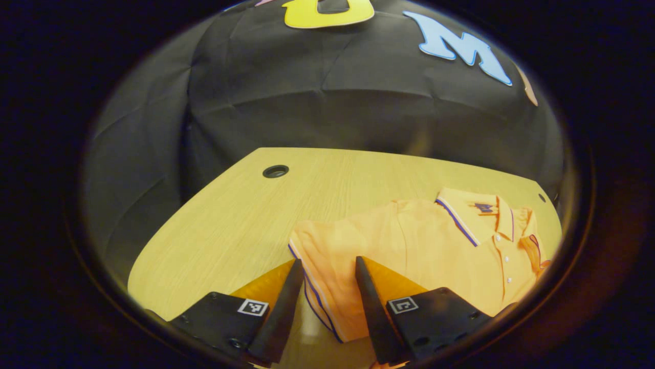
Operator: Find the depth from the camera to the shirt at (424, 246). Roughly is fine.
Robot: 151mm
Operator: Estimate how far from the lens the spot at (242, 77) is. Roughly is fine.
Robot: 372mm
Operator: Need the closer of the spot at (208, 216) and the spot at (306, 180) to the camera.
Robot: the spot at (208, 216)
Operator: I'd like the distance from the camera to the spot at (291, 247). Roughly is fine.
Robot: 161mm
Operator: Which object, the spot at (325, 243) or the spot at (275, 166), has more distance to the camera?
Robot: the spot at (275, 166)
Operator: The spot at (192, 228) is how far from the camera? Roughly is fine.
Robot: 185mm
